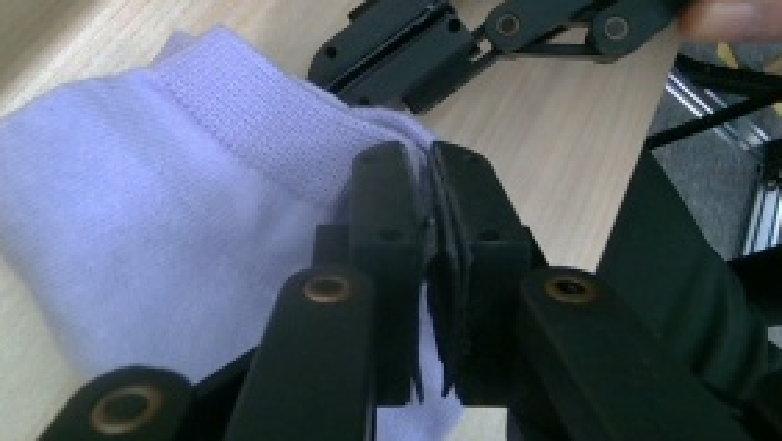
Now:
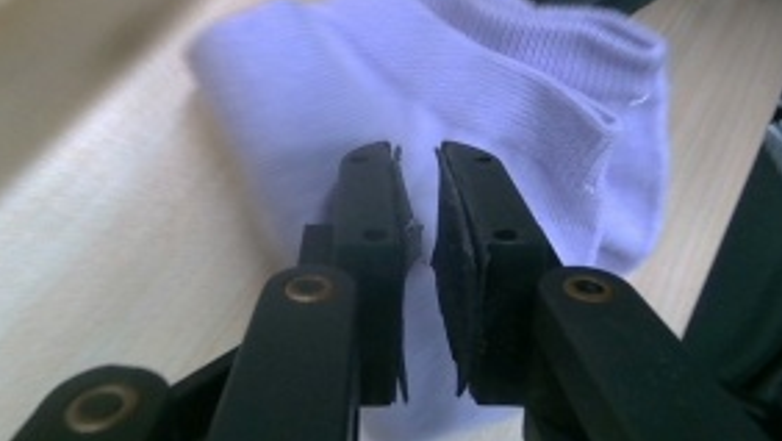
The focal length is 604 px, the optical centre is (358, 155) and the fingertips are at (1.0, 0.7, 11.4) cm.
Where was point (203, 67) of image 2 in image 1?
out of view
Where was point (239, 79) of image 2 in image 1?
[13, 188]
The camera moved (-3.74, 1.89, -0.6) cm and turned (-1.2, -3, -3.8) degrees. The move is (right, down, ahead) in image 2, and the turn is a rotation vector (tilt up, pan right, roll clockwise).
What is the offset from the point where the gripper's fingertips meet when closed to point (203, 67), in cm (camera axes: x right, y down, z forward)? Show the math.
Same point in image 1: out of view, so can't triangulate
Depth ≈ 11.6 cm
Right of the camera = (x − centre x) × depth / focal length = (203 − 358) × 11.6 / 604 = -3.0 cm
Down from the camera = (y − centre y) × depth / focal length = (67 − 155) × 11.6 / 604 = -1.7 cm
From the fingertips = (right, down, depth) − fingertips = (-3.0, -1.7, 11.6) − (1.0, 0.7, 11.4) = (-4.0, -2.4, 0.2) cm
If I closed now, would that point be between the fingertips? no
